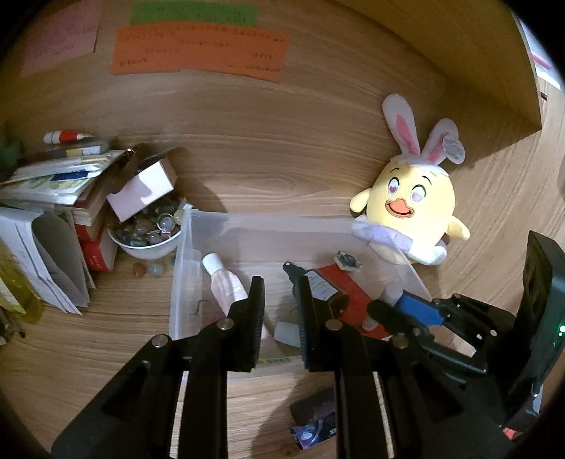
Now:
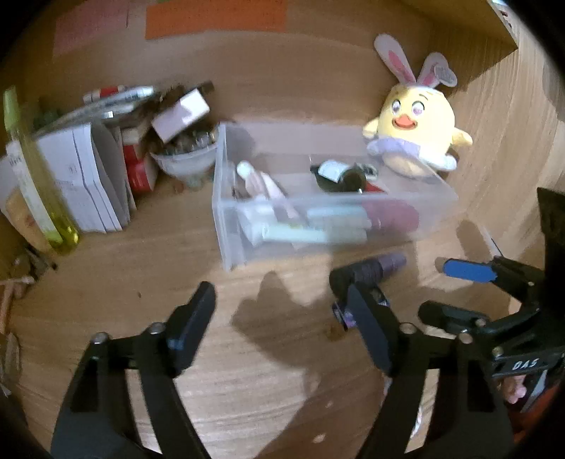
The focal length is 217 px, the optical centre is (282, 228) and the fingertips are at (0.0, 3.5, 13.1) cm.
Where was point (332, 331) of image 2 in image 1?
[287, 450]
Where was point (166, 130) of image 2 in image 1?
[123, 210]
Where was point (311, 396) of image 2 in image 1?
out of view
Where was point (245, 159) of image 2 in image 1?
[213, 251]
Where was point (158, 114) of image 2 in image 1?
[116, 184]
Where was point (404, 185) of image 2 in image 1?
[385, 274]
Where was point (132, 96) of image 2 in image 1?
[79, 171]
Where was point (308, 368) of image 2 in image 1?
out of view
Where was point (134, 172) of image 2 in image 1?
[90, 253]
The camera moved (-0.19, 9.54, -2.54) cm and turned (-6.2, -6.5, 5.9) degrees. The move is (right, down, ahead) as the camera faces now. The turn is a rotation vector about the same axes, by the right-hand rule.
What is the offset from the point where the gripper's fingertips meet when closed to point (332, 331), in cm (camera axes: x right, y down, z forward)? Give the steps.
In image 1: (287, 450)
Lens distortion: too large to triangulate
Depth ~ 15.4 cm
Right of the camera ~ 4.0 cm
Down from the camera ~ 8.1 cm
From the fingertips = (right, down, depth) - fingertips = (4.0, 8.1, 15.4) - (0.0, 3.5, 13.1) = (4.0, 4.6, 2.3) cm
Between the fingers? no
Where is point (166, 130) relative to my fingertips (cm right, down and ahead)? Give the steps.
In image 1: (123, 210)
Lens distortion: too large to triangulate
Depth ~ 22.1 cm
Right of the camera ~ -14.3 cm
Down from the camera ~ -12.1 cm
From the fingertips = (right, down, depth) - fingertips = (-14.3, -12.1, 22.1) - (0.0, 3.5, 13.1) = (-14.3, -15.6, 9.0) cm
Between the fingers? no
